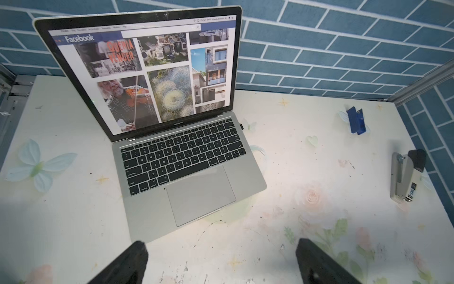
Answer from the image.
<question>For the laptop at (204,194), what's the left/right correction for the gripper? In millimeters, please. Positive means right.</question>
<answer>-40</answer>
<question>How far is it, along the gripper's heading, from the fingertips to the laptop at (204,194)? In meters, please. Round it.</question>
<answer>0.22</answer>
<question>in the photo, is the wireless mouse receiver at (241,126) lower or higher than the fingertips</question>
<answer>higher</answer>
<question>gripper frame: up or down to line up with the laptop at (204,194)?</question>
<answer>down</answer>
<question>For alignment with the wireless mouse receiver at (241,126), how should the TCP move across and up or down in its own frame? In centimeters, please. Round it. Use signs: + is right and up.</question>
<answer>[+5, -5]</answer>
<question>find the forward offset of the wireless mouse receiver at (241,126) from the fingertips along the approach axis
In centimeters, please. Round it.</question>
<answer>35</answer>
